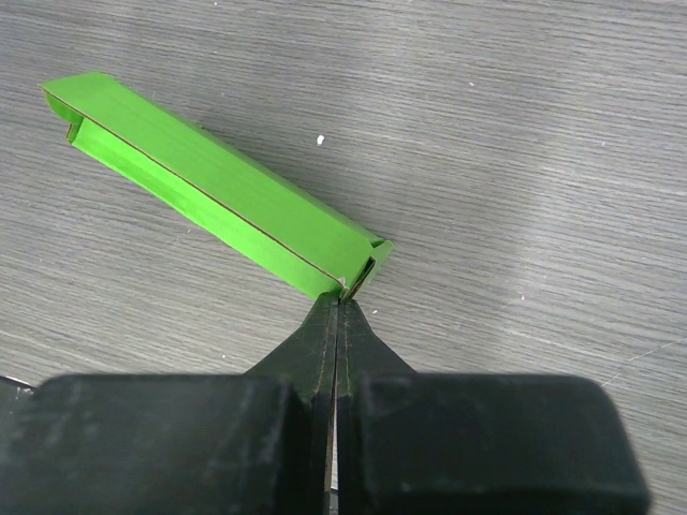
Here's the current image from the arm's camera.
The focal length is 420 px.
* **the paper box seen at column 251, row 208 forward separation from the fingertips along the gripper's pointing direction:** 2 cm.
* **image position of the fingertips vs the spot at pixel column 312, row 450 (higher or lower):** Higher.
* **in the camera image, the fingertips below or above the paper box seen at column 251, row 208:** Below.
